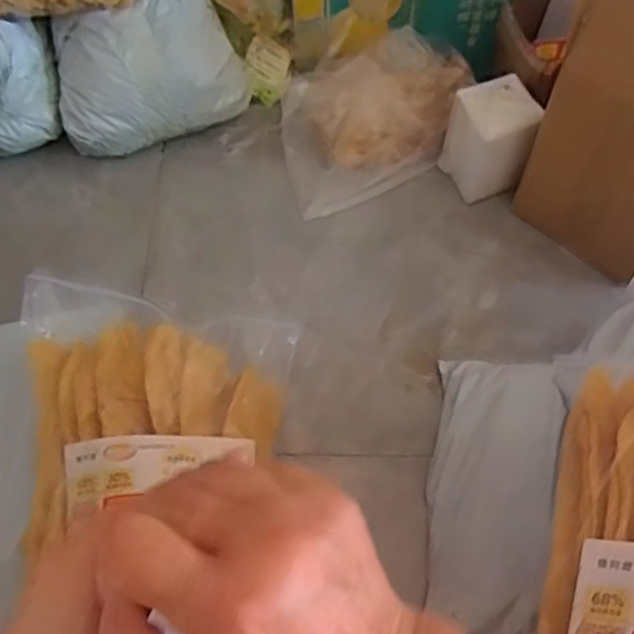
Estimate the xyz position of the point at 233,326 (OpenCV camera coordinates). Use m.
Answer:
(-0.105, 0.017, 0.880)

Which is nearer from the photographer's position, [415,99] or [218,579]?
[218,579]

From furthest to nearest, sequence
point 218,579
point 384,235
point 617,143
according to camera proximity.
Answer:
point 384,235
point 617,143
point 218,579

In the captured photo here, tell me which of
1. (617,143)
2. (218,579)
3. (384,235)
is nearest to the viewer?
(218,579)

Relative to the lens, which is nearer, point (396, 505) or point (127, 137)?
point (396, 505)

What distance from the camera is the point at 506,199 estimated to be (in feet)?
3.36

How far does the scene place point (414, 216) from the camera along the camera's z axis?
1.01 m

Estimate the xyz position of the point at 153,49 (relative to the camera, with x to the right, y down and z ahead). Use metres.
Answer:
(-0.216, -0.346, 0.987)

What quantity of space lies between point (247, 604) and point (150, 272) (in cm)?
82.7

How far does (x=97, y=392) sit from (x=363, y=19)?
646 mm

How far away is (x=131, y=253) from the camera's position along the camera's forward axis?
996 millimetres

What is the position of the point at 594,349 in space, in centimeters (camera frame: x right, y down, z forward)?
(31.6, 4.0, 76.9)

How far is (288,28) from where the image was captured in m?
1.10

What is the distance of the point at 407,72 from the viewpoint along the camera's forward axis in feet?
3.41

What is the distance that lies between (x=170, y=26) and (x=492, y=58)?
0.48 metres

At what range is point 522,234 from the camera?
1.00 m

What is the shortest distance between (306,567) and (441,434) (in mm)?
628

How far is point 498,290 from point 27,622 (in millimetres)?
808

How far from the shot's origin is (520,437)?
73.9 cm

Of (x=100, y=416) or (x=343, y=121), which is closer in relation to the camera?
(x=100, y=416)

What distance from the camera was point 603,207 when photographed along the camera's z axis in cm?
89.5

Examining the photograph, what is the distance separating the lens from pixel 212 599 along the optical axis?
192mm

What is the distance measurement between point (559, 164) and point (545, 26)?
291 millimetres
